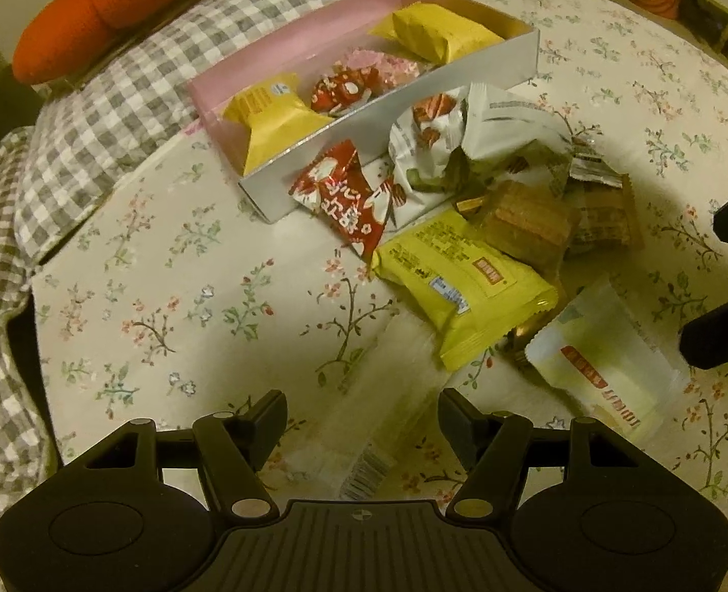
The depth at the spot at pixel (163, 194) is 294 mm.
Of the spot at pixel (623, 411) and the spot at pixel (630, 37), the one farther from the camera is the spot at pixel (630, 37).
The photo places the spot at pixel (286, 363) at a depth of 206 mm.
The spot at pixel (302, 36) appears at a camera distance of 331 mm.
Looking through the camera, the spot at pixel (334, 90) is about 247 mm away.
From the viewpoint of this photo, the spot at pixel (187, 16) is 338 mm away.
